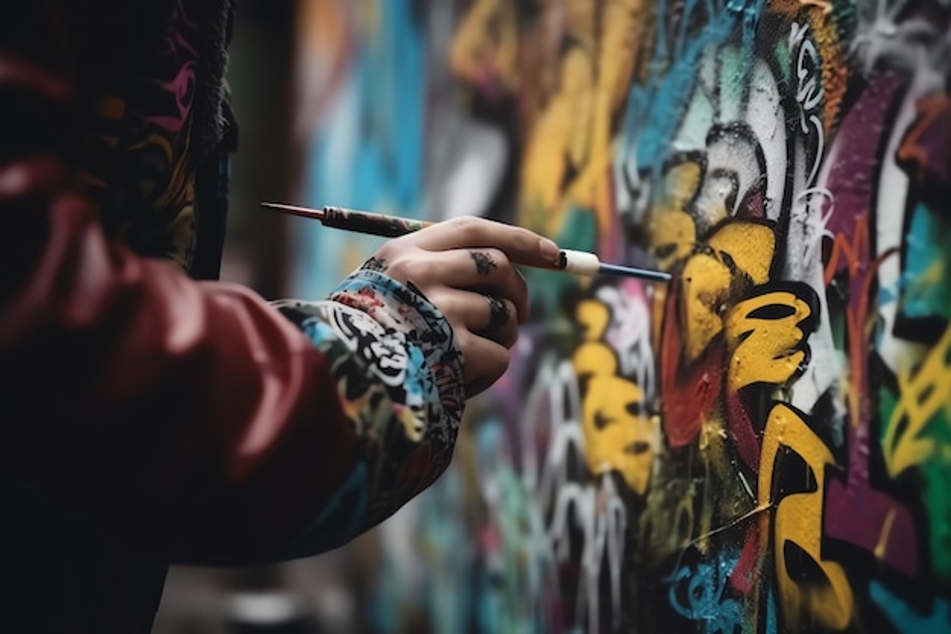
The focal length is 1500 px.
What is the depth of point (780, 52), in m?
0.833
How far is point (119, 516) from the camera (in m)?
0.607
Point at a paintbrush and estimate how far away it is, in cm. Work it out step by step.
Position in the image: (407, 227)
Edges: (262, 202), (669, 278)
Size in the image = √((669 − 262)² + (278 − 202)²) = 414 px
True size ≈ 21.5 cm
Depth = focal length × true size / size in the image = 1500 × 21.5 / 414 = 77.9 cm
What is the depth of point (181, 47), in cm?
73.6
